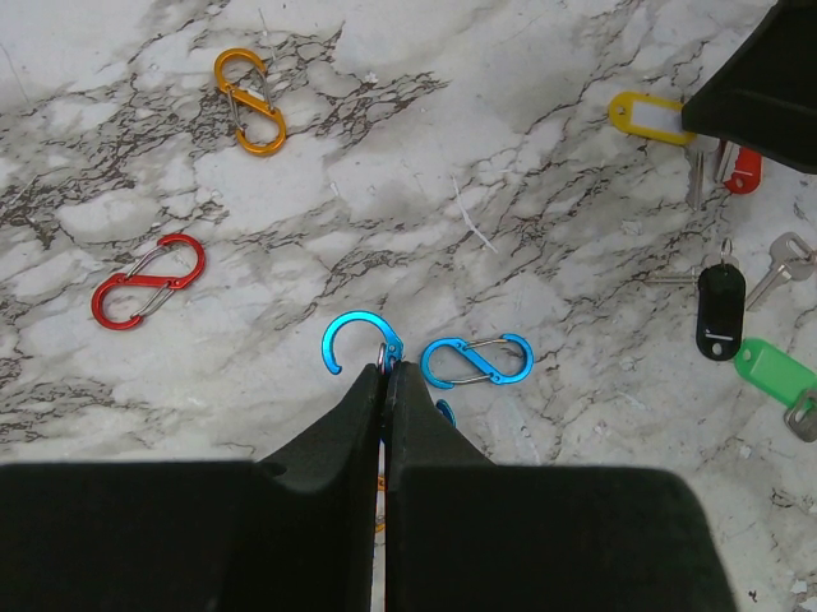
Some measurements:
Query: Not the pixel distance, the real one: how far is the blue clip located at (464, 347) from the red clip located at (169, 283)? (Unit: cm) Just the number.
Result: 12.9
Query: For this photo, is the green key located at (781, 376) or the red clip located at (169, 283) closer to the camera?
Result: red clip
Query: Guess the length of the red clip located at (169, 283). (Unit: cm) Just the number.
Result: 5.1
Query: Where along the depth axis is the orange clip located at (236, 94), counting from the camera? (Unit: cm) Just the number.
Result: 22.3
